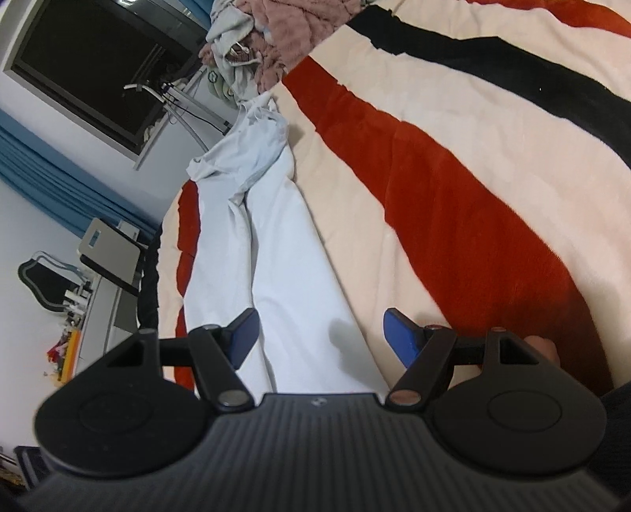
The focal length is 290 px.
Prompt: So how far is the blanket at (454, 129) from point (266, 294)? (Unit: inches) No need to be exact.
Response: 10 inches

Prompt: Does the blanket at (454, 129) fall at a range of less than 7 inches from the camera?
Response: no

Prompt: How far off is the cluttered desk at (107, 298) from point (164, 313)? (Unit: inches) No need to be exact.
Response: 43 inches

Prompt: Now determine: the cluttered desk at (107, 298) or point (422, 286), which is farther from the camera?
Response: the cluttered desk at (107, 298)

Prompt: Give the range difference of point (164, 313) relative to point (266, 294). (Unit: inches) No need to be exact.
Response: 8 inches

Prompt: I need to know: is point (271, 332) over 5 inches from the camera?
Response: yes

